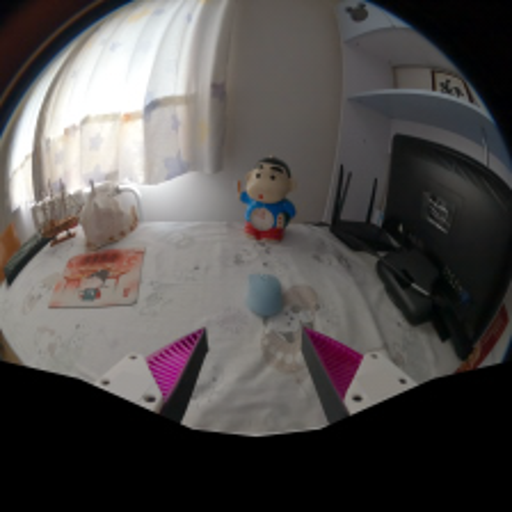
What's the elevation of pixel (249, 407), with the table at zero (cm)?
Pixel (249, 407) is 0.0 centimetres above the table.
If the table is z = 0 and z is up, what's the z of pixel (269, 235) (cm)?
Pixel (269, 235) is 2.1 centimetres above the table.
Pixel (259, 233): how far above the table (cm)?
Measured up from the table, pixel (259, 233) is at 2.2 centimetres.
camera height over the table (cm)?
The lens's height over the table is 26.7 centimetres.
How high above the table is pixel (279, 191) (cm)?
Measured up from the table, pixel (279, 191) is at 14.6 centimetres.
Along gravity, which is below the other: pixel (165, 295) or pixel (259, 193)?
The one that's lower is pixel (165, 295).
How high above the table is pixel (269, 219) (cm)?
Relative to the table, the height of pixel (269, 219) is 6.7 centimetres.
